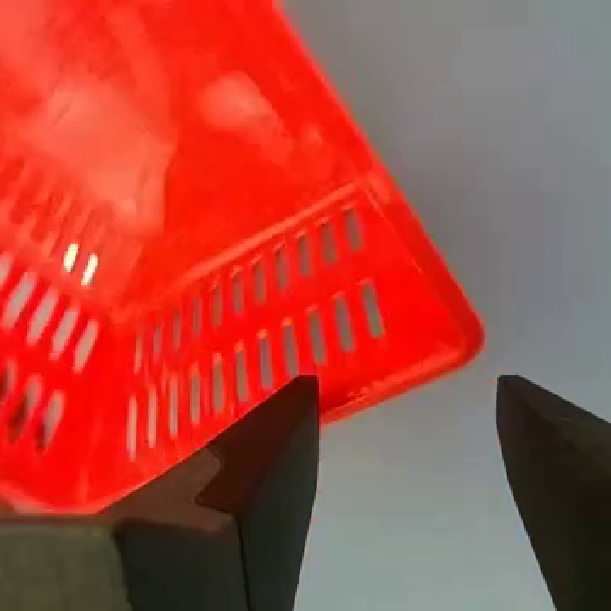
To get my fingers lined up with the orange basket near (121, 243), which way and how far do I move sideways? Measure in cm. No need to be exact.
=> 8 to the left
Given the gripper's current pointing direction, how far ahead of the fingertips is the orange basket? Measure in cm. No need to be exact. Leave out the unit.
=> 6
Along the hand's up/down axis, how far is the orange basket from the gripper's pointing line? Measure in cm. No need to be exact.
=> 2 up
